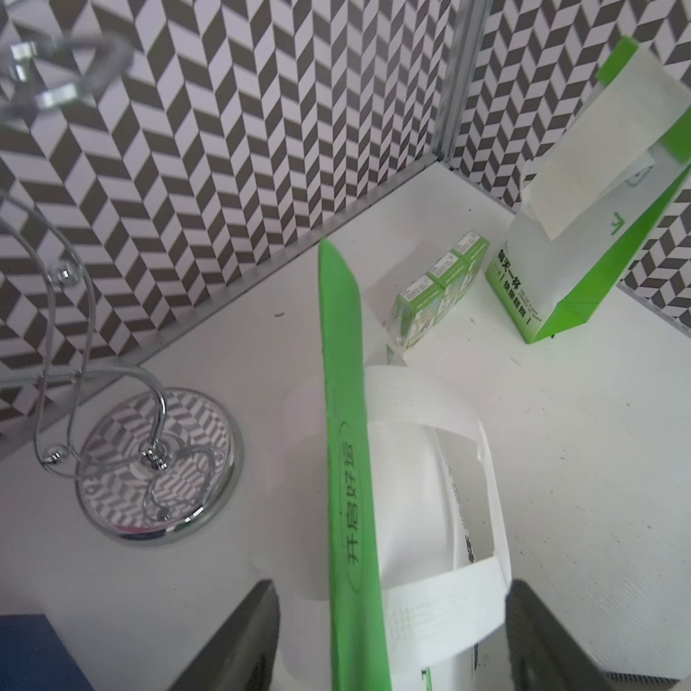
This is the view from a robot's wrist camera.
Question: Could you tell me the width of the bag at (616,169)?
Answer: 12.1 centimeters.

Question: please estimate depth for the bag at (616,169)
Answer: 33.3 centimeters.

